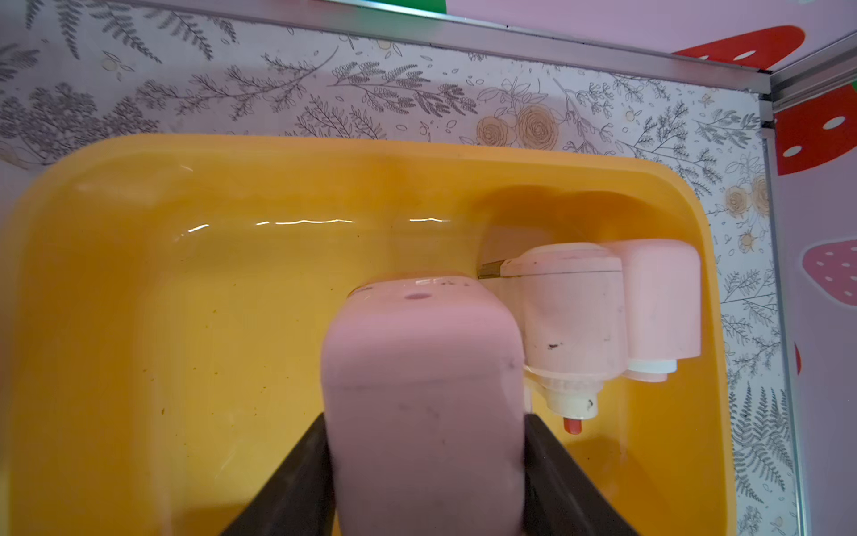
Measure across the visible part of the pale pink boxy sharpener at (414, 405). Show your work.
Physical size ≈ 5.0 cm
Endpoints: (325, 406), (522, 405)
Size in pixels = √((522 - 325)² + (406 - 405)²) = 197 px
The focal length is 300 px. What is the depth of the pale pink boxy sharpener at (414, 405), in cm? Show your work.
Distance = focal length × physical size / size in pixels = 300 × 5.0 / 197 = 7.6 cm
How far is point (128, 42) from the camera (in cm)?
19.0
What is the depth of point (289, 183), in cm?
16.6
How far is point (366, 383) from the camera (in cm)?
7.1
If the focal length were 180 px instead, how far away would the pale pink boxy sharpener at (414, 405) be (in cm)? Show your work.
Distance = focal length × physical size / size in pixels = 180 × 5.0 / 197 = 4.6 cm
